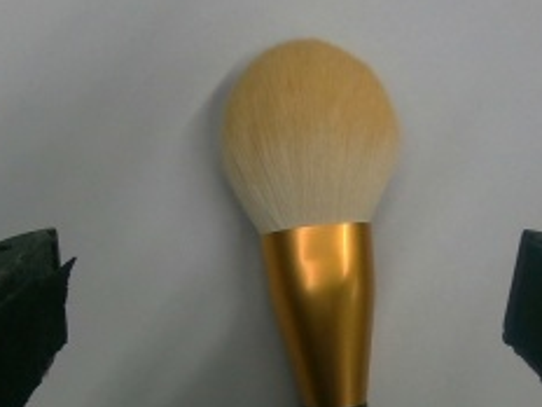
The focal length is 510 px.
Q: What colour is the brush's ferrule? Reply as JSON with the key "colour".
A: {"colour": "gold"}
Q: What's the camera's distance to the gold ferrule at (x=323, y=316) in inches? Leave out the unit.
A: 5
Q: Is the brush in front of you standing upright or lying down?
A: Lying down
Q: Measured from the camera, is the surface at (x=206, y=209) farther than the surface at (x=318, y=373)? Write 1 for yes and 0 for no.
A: 1
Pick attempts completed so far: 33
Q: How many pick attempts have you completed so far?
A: I have completed 33 pick attempts so far.
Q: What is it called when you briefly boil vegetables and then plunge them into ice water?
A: Blanching
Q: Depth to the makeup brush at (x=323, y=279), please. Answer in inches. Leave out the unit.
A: 5
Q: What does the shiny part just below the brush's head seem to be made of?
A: Shiny metal
